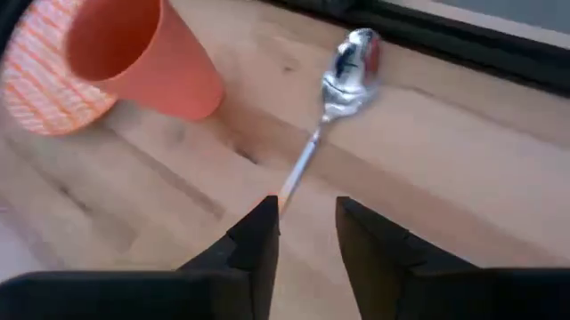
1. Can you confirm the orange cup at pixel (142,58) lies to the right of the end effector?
no
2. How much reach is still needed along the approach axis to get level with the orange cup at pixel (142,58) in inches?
around 3.3 inches
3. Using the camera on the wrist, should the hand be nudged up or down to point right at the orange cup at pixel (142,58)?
up
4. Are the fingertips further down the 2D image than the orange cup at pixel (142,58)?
yes
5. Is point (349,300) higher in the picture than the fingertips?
no
